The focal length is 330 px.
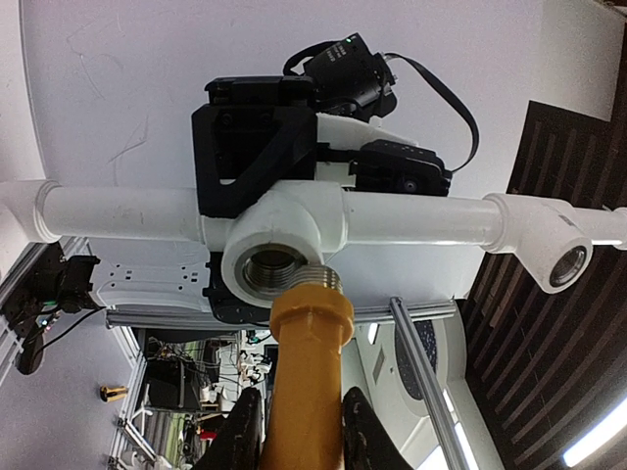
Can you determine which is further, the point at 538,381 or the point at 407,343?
the point at 538,381

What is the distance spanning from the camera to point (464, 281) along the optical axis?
784 millimetres

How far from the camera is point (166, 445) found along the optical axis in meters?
2.758

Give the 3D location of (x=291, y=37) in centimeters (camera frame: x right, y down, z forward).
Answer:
(-2.2, -30.5, 47.3)

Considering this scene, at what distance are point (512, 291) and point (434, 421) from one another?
1.868 meters

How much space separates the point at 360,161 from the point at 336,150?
0.63 inches

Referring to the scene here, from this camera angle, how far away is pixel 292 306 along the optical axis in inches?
3.81

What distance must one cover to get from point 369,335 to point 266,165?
4.638 meters

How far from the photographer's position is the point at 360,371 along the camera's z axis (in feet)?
14.625

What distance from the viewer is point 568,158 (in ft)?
4.607

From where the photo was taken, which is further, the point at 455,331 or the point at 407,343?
the point at 455,331

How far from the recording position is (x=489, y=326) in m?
2.174

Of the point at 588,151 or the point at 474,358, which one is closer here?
the point at 588,151

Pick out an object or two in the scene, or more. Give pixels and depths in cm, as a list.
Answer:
- tee (293,211): 12.5 cm
- brass faucet (306,366): 8.4 cm

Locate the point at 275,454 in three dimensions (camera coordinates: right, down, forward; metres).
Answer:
(-0.006, 0.049, 0.060)

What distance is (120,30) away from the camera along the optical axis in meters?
0.427

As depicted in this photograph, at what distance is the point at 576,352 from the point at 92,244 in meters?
2.162

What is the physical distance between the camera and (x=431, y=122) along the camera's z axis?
1.837 feet
